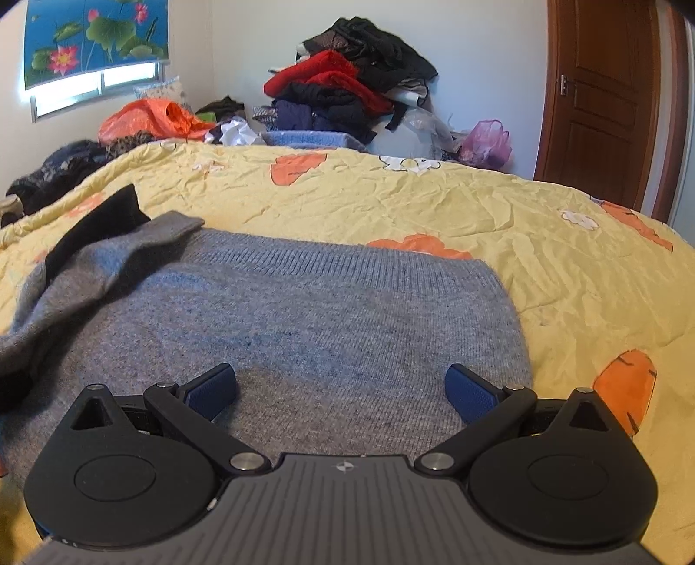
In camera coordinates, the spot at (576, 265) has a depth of 0.25 metres.
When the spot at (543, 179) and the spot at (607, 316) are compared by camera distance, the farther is the spot at (543, 179).
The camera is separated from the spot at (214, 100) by 2.36 metres.
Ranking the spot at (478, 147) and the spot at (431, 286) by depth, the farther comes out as the spot at (478, 147).
